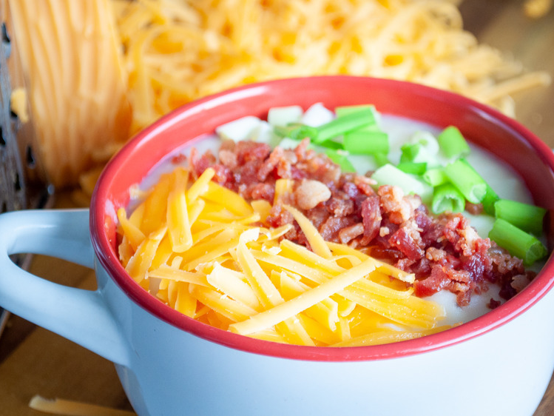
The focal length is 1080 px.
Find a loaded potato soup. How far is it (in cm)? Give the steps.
Location: (330, 229)
Opposite edges: (120, 226), (541, 229)
Apparent size = sqrt((541 - 120)^2 + (229 - 226)^2) = 421 px
Real size ≈ 10.9 cm
Distance = focal length * real size / apparent size = 1080 * 10.9 / 421 = 28.0 cm
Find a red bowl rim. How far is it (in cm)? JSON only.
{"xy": [341, 353], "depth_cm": 23.2}
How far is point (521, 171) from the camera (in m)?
0.31
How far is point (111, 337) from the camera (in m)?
0.26
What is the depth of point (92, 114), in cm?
38.0
